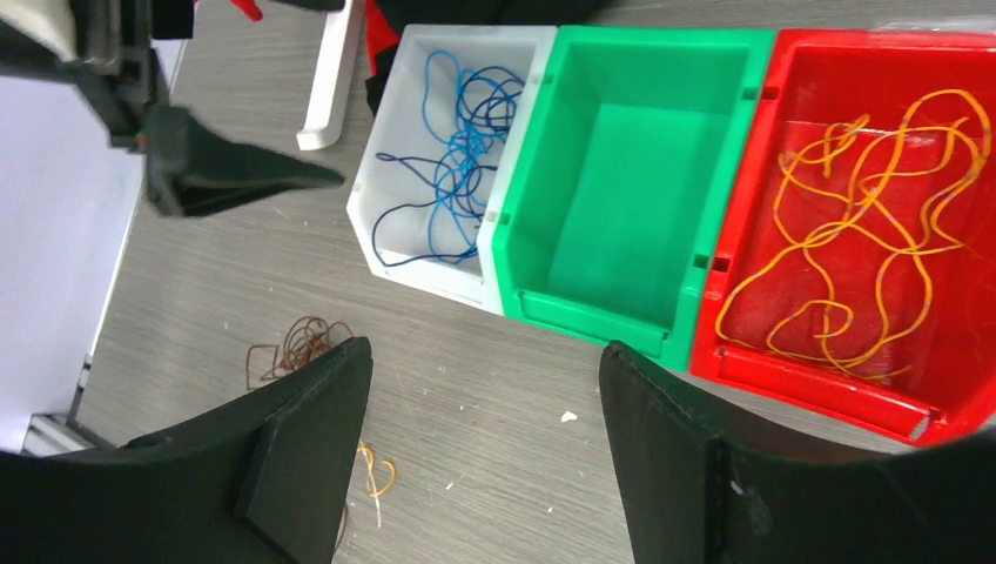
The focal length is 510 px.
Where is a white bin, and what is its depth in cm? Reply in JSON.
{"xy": [506, 46], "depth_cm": 32.9}
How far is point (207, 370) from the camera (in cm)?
51.5
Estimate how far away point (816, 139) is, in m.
0.300
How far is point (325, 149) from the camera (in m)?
0.490
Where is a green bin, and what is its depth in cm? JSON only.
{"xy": [610, 222], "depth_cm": 35.3}
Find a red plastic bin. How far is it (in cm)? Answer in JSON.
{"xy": [845, 75], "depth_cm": 25.3}
